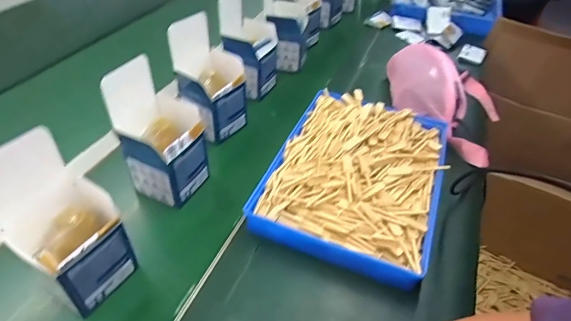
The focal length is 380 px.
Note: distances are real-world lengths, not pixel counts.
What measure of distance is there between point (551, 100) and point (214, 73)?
841mm

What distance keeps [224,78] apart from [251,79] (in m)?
0.084

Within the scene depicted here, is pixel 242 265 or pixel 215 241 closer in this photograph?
pixel 242 265

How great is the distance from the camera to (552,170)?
3.631ft

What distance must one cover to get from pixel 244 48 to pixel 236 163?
8.43 inches

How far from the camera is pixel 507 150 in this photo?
3.640 ft

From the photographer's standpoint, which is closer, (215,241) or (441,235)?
(441,235)

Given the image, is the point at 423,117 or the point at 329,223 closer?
the point at 329,223

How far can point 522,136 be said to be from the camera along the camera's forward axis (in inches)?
41.50

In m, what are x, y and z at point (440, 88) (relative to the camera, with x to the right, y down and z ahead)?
(0.287, -0.133, 0.704)

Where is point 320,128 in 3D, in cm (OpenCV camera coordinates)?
(5.5, -5.1, 59.8)

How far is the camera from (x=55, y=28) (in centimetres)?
103.3

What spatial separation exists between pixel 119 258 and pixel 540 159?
3.721 ft

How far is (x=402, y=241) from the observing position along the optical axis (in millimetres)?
470

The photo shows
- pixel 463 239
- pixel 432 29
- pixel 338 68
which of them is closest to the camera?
pixel 463 239

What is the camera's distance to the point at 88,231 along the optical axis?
411mm

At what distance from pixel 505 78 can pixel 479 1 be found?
0.266 metres

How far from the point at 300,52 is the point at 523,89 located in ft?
1.913

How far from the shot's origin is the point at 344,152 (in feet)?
1.850

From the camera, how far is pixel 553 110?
96.8cm

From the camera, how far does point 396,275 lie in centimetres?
44.3

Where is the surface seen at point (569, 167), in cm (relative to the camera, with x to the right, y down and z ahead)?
(80.4, 2.1, 107.9)

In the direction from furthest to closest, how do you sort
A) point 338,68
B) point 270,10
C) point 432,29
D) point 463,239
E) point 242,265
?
point 338,68
point 432,29
point 270,10
point 463,239
point 242,265
